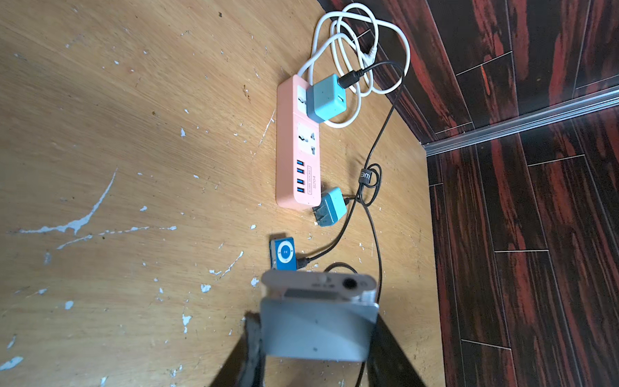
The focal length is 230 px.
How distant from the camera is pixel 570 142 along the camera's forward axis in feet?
2.035

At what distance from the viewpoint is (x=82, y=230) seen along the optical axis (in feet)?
0.507

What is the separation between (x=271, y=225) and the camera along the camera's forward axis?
270 mm

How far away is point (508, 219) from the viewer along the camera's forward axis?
0.654 m

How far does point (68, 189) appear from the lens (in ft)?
0.501

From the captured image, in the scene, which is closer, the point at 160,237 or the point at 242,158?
the point at 160,237

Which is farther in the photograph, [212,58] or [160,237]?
[212,58]

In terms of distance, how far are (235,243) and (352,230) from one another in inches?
8.58

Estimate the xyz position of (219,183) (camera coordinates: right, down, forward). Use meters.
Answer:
(-0.088, -0.009, 0.230)

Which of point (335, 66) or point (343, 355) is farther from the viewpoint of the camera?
point (335, 66)

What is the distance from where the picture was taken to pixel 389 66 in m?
0.560

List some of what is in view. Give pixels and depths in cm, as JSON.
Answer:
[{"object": "pink power strip", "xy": [295, 154], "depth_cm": 27.5}, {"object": "teal charger", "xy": [325, 102], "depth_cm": 28.3}]

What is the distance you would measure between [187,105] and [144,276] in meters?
0.142

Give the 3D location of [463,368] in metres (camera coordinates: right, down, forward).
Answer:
(0.408, 0.435, 0.612)

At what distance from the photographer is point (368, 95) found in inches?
20.66

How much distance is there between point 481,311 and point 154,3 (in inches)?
34.18

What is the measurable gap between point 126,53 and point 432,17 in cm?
52.1

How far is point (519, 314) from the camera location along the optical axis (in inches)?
22.72
